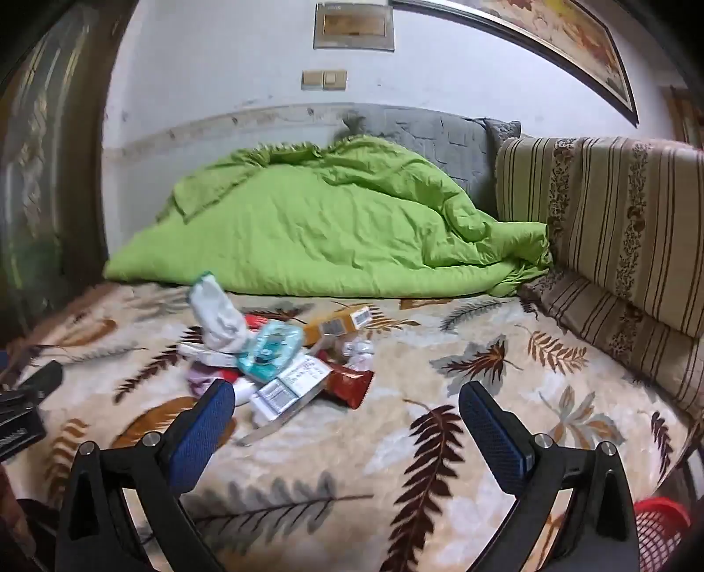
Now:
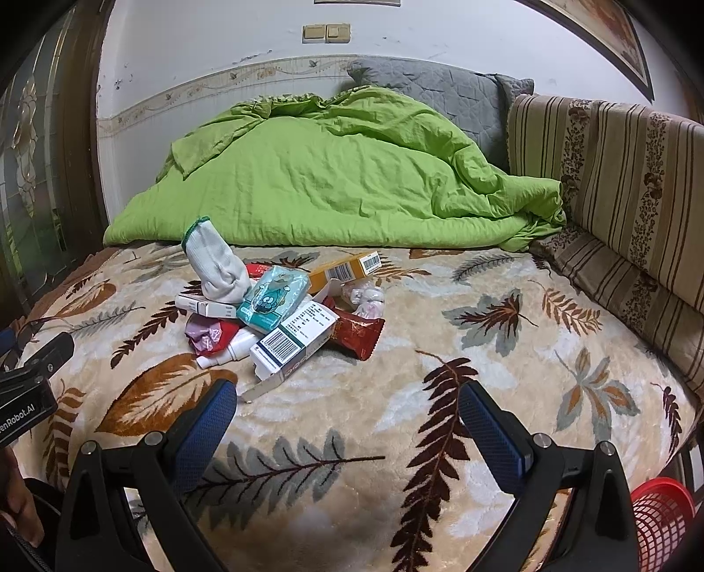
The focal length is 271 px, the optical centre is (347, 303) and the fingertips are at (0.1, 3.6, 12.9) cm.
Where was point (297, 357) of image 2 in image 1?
[293, 406]
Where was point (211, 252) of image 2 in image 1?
[213, 305]
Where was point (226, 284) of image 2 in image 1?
[227, 335]
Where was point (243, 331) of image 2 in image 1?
[241, 380]
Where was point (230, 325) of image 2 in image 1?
[229, 373]
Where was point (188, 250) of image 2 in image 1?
[192, 302]
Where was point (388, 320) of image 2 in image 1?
[378, 372]
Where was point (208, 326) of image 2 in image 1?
[209, 373]
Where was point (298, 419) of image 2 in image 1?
[293, 461]
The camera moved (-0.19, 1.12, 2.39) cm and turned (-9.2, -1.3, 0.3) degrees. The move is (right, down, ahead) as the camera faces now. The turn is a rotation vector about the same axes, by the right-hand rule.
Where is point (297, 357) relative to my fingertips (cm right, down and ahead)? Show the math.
Same point in image 1: (293, 406)
Lens distortion: small
With the camera's turn undone = (293, 406) rotated by (9.2, 1.3, -0.3) degrees = (302, 359)
Parallax in x = 302 - 297 = 5 px, too small to triangulate
Depth ≈ 22.6 cm
Right of the camera ≈ -4.3 cm
Down from the camera ≈ 4.6 cm
Offset = (right, down, depth) - fingertips = (-4.3, 4.6, 22.6) - (0.1, 3.6, 12.9) = (-4.4, 1.0, 9.7) cm
Between the fingers? no
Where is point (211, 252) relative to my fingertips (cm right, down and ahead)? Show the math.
Same point in image 1: (213, 305)
Lens distortion: too large to triangulate
Depth ≈ 25.0 cm
Right of the camera ≈ -14.0 cm
Down from the camera ≈ -5.3 cm
Offset = (right, down, depth) - fingertips = (-14.0, -5.3, 25.0) - (0.1, 3.6, 12.9) = (-14.1, -8.9, 12.1) cm
Between the fingers? no
